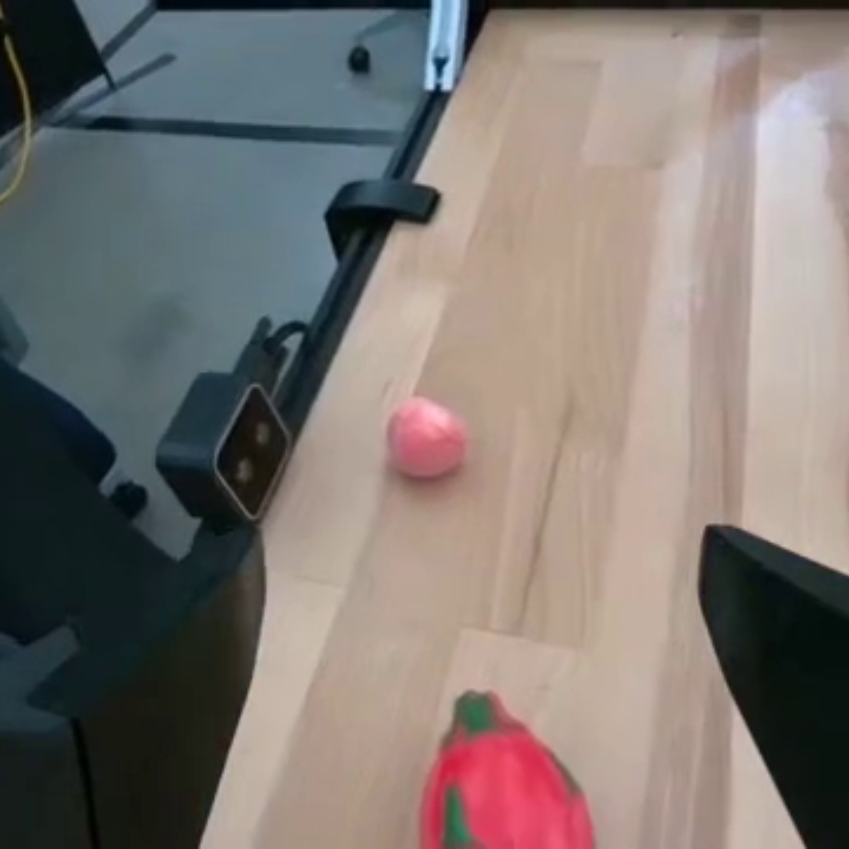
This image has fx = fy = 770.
[request] Moving forward 39 centimetres along where it's aimed, does the hand stay short of the pink ball seen at (x=423, y=437)?
[reply] no
[request] What forward advance puts the fingertips level with the red fruit seen at (x=503, y=791)? Report lengths in cm. No need to be exact. Digits only.
[reply] 6
[request] Does the extended centerline of the gripper come within 2.1 centimetres of the pink ball seen at (x=423, y=437)?
[reply] no
[request] sideways and vertical correction to aim the gripper at the red fruit seen at (x=503, y=791)? Report lengths in cm. No need to be exact. Digits only. Positive means left and up.
[reply] -2, -10
